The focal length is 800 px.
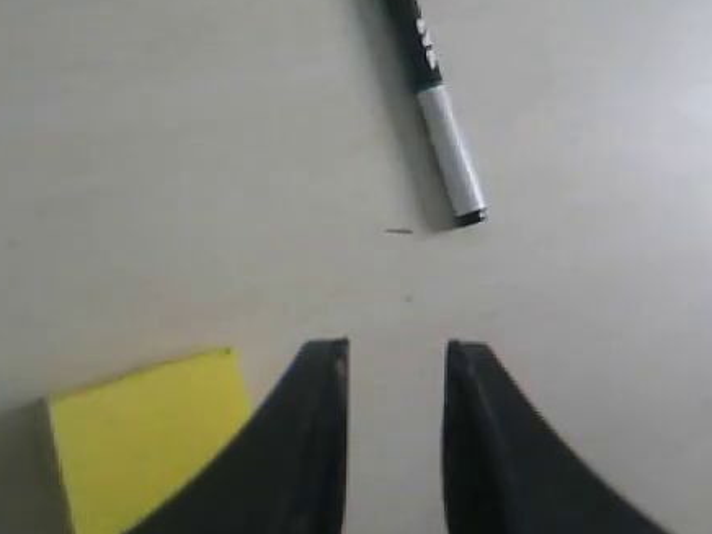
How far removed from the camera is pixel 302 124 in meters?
0.37

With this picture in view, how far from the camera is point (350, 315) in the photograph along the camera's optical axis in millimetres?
367

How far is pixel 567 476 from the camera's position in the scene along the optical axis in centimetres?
8.4

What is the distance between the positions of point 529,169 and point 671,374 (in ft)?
0.43

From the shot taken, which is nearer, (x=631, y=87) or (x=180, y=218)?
(x=180, y=218)

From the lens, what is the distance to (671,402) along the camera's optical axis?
424 mm

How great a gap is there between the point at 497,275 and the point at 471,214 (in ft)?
0.11

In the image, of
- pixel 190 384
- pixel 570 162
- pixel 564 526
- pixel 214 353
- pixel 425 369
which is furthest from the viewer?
pixel 570 162

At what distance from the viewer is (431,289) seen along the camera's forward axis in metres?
0.38

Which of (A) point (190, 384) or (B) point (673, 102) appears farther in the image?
(B) point (673, 102)

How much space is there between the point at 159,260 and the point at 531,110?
205mm

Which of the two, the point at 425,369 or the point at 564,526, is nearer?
the point at 564,526

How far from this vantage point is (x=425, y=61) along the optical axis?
38.1cm

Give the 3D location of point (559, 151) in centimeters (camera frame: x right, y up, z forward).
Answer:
(10.8, 6.1, 41.8)

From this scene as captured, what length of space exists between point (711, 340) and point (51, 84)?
1.164 feet

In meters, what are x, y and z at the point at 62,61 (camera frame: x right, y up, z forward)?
(-0.121, 0.085, 0.335)

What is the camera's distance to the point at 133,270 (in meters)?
0.34

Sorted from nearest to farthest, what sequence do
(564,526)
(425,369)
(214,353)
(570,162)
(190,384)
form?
(564,526) < (190,384) < (214,353) < (425,369) < (570,162)

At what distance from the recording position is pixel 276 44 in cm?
36.9

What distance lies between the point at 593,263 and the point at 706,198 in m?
0.09

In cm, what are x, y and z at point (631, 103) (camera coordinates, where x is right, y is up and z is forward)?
(15.4, 9.1, 43.8)

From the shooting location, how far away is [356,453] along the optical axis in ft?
1.19

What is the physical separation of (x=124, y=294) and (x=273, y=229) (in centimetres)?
6.8
